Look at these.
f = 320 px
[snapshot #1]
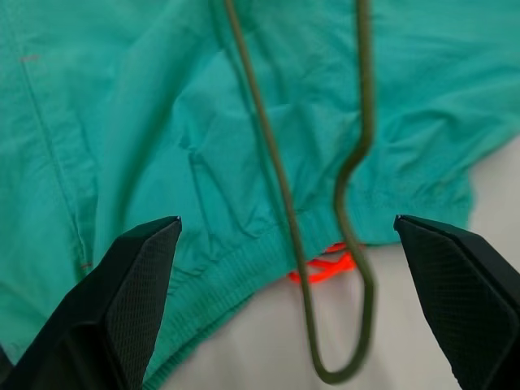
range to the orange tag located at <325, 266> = 17.4 cm
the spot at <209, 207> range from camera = 16.4 cm
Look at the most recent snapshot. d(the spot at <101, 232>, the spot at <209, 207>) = 5.2 cm
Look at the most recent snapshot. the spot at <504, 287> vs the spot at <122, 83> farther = the spot at <122, 83>
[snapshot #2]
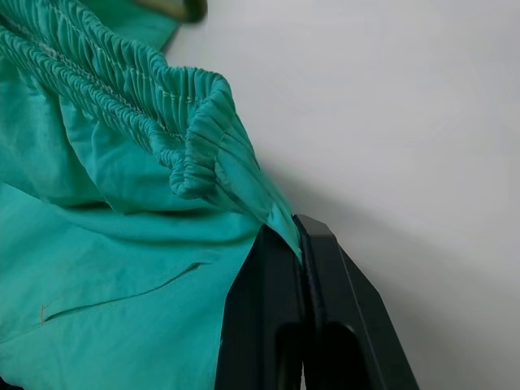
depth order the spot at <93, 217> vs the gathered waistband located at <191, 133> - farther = the spot at <93, 217>
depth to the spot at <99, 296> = 12.9 cm
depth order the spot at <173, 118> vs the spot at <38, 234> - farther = the spot at <38, 234>
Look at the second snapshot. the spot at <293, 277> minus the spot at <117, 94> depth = -3.2 cm
